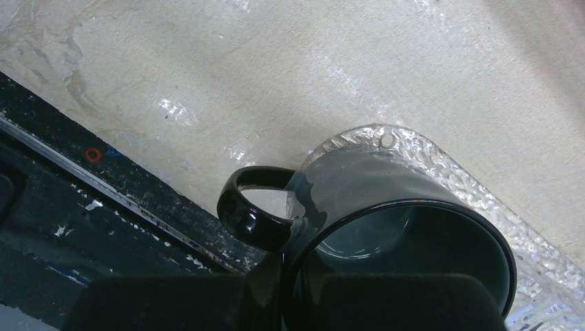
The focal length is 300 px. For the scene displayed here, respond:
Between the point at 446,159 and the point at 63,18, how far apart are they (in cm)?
23.6

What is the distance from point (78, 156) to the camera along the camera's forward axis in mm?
188

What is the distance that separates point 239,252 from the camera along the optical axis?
0.713 feet

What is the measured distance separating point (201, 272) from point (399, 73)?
0.186 metres

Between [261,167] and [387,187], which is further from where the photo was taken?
[261,167]

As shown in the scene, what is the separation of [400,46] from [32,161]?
0.756 ft

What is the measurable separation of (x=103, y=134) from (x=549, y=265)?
0.326 metres

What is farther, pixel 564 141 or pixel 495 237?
pixel 564 141

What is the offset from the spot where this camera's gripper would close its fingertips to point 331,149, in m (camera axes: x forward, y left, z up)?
(0.040, -0.023, 0.048)

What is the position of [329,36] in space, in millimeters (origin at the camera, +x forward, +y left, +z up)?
(166, -18, 74)

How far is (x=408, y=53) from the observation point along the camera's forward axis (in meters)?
0.171

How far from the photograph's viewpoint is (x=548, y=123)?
0.618ft

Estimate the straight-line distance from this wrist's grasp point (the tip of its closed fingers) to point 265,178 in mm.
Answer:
34

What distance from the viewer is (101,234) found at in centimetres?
19.9

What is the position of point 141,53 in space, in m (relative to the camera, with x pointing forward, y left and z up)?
(0.165, 0.087, 0.065)

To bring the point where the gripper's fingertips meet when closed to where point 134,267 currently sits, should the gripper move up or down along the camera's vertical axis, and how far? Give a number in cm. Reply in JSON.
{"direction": "down", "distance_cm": 3.3}

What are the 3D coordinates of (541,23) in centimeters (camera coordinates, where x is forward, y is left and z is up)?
(16.8, -13.8, 8.2)

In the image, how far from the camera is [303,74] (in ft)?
0.567

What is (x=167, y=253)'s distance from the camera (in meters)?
0.207

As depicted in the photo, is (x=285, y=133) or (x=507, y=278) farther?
(x=285, y=133)

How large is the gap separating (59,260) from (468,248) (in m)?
0.248

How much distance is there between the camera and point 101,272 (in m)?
0.208

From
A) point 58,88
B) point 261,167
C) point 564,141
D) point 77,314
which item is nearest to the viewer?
point 77,314

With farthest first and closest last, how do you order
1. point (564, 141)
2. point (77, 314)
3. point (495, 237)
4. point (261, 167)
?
point (564, 141), point (261, 167), point (495, 237), point (77, 314)

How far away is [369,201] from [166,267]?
0.554 ft

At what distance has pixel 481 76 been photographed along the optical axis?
17.7 centimetres

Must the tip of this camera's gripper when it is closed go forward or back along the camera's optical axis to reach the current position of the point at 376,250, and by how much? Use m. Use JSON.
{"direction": "forward", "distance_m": 0.027}
